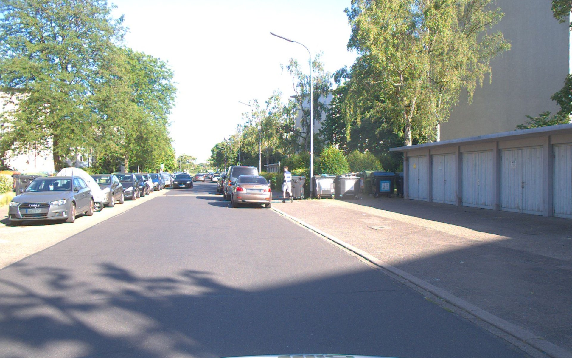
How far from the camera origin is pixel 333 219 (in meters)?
16.7

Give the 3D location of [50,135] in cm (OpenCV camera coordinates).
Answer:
(-1879, -302, 3759)

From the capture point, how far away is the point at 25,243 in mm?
11022

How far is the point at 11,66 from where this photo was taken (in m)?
37.0

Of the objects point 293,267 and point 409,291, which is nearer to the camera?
point 409,291

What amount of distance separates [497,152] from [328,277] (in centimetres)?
1352

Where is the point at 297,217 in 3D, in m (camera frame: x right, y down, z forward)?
(0.26, 1.47, 17.96)

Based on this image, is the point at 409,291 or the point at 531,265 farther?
the point at 531,265

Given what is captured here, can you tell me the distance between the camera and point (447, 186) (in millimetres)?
22585

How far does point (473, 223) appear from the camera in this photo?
48.8 ft

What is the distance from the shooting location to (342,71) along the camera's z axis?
30.3 m

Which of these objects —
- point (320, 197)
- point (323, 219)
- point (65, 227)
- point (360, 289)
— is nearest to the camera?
point (360, 289)

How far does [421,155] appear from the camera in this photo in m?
25.3

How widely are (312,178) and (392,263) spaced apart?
18697mm

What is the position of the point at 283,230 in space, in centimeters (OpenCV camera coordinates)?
(-21, 146, 1366)

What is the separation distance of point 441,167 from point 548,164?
24.6 ft

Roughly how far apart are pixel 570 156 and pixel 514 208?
3249 mm

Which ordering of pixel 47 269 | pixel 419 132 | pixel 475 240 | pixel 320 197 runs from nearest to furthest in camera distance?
1. pixel 47 269
2. pixel 475 240
3. pixel 320 197
4. pixel 419 132

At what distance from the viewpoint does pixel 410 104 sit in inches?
1263

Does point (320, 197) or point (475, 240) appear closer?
point (475, 240)

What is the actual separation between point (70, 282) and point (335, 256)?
4.76 meters

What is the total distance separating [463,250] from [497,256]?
91 cm

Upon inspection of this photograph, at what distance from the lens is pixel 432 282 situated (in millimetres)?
7207
